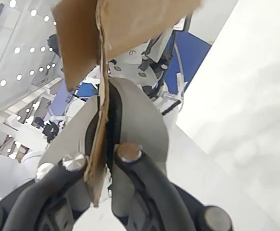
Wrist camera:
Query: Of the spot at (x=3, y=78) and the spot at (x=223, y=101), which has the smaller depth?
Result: I'd say the spot at (x=223, y=101).
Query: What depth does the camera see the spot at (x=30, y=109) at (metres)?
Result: 6.87 metres from the camera.
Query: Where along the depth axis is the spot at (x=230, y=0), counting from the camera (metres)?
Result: Depth: 2.74 metres.
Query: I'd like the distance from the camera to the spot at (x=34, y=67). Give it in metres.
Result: It's roughly 7.38 metres from the lens.
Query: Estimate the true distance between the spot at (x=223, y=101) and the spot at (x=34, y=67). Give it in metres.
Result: roughly 7.84 metres
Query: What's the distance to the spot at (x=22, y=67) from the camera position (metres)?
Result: Its depth is about 7.26 metres.
